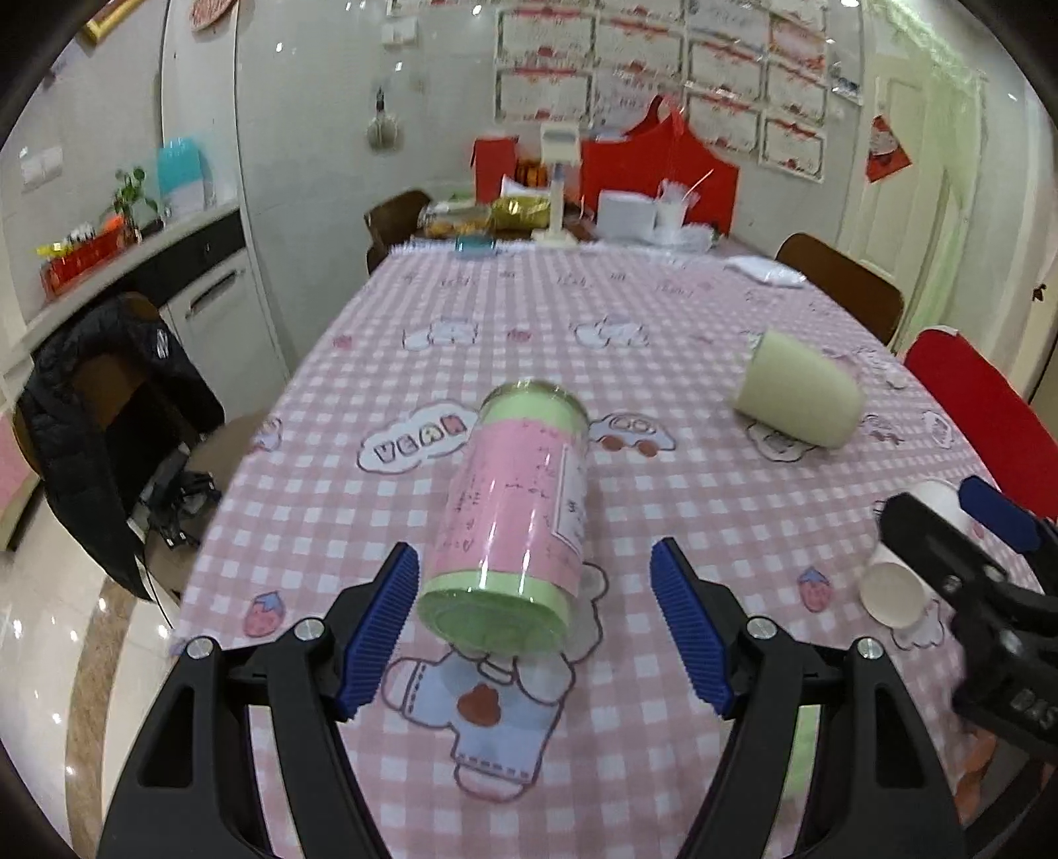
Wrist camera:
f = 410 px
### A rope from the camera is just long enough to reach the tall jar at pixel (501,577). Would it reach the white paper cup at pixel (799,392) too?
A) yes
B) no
B

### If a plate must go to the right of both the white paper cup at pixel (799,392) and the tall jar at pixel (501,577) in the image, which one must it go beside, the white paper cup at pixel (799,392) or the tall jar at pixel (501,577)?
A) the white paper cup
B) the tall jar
A

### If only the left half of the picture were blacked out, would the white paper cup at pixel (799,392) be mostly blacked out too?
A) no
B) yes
A

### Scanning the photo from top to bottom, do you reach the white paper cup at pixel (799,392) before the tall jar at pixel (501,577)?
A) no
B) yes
B

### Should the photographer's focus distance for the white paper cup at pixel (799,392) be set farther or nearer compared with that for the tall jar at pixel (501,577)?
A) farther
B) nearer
A

